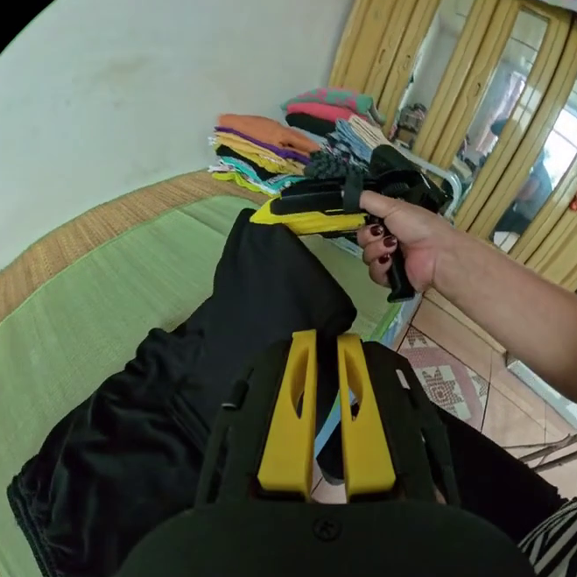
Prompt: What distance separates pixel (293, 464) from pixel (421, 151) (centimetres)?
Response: 110.4 centimetres.

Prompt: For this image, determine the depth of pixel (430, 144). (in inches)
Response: 31.1 inches.

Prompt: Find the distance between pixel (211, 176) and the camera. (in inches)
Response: 28.9 inches.

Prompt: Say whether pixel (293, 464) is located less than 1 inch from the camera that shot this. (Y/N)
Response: N.

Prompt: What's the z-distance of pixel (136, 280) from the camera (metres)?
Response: 0.395 metres.

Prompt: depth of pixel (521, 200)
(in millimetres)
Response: 663 millimetres.

